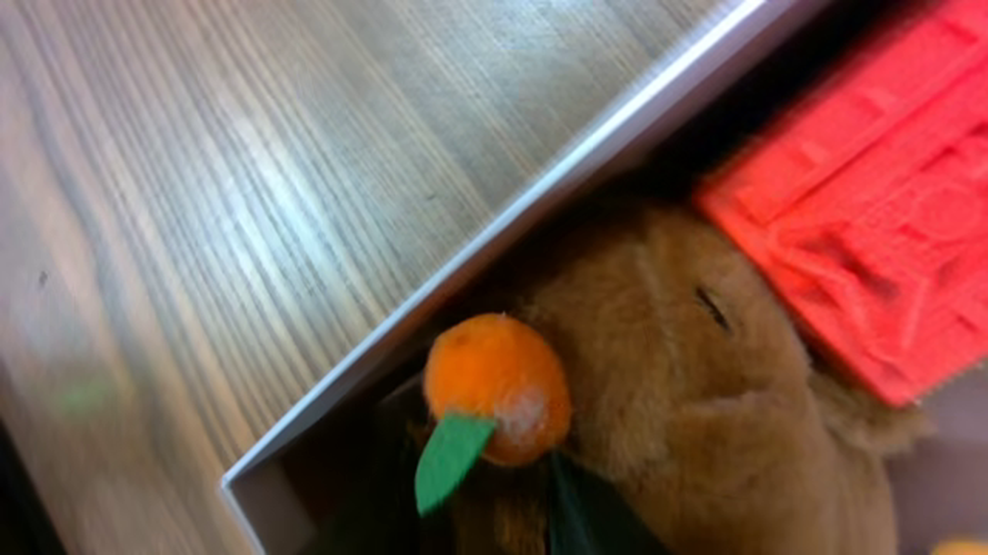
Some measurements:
Question: The brown plush toy is the target. Which way does the green leaf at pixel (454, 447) have to move in the image to reach it, right or left?
Answer: right

Question: Which way across the photo must the orange ball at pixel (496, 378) be dragged so that it reaches the brown plush toy? Answer right or left.
Answer: right

